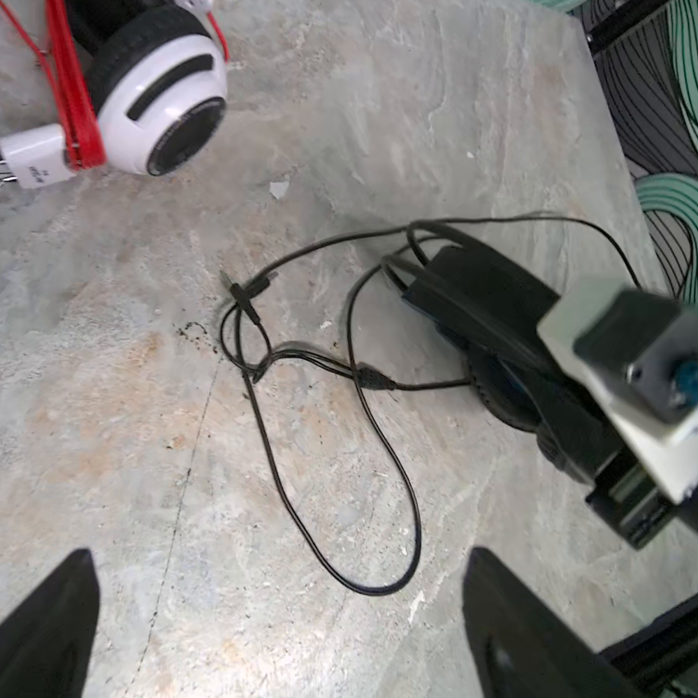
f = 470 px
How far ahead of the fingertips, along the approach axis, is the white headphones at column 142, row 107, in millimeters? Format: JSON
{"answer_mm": 224}

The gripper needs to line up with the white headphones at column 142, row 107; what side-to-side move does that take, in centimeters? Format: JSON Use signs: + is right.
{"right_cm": -7}

